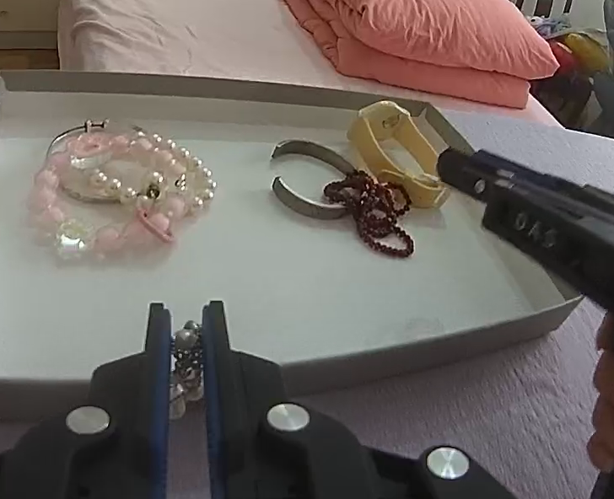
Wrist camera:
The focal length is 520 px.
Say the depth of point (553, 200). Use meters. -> About 0.171 metres
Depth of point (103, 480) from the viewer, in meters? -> About 0.067 metres
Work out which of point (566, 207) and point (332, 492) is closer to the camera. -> Point (332, 492)
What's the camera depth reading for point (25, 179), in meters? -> About 0.246 metres
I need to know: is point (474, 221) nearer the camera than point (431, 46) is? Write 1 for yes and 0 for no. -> 1
